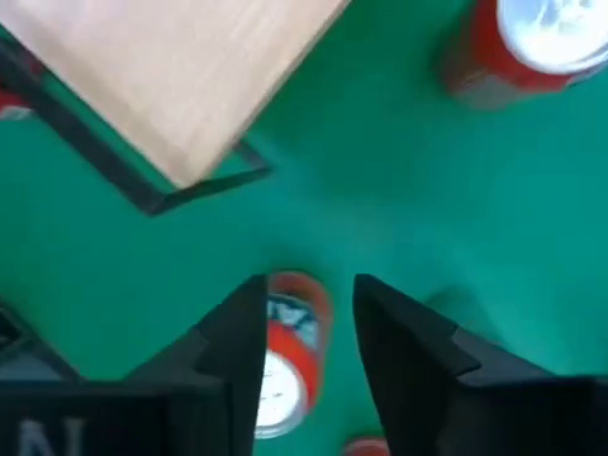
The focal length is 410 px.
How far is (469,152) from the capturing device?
0.295 meters

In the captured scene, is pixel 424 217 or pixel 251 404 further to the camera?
pixel 424 217

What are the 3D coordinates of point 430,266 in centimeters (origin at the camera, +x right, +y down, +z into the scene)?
(9.5, 2.9, 31.8)

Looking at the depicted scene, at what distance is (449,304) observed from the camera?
32.1 centimetres

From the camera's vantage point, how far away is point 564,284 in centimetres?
30.7

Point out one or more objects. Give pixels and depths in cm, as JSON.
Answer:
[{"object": "red can", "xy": [293, 332], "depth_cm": 23.4}, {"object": "green mat", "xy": [449, 202], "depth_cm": 30.5}, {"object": "shelf", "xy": [169, 76], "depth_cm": 16.6}]

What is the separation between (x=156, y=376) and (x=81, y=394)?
23 mm

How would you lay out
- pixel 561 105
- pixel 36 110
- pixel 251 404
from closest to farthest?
pixel 251 404 < pixel 36 110 < pixel 561 105

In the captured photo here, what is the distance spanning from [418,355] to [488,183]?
25.9 centimetres

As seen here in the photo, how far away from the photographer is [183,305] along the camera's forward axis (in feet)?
1.175

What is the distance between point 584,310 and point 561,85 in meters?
0.199

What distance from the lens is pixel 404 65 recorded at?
11.35 inches

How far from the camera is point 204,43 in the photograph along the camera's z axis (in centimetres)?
16.1

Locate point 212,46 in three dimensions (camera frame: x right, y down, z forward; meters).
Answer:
(-0.037, -0.073, 0.161)

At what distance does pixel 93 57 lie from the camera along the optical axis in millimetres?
169

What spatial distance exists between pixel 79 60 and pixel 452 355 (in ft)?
0.603

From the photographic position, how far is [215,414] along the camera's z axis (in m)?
0.052

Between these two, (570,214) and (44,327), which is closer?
(570,214)
